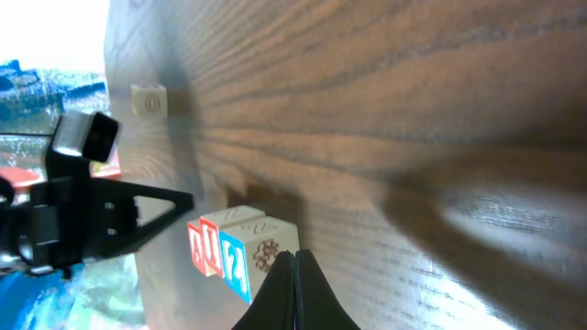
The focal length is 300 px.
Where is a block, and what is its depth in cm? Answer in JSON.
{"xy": [263, 236], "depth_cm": 13.6}
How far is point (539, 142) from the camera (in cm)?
6.5
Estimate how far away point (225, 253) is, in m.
0.15
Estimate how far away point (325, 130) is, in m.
0.12
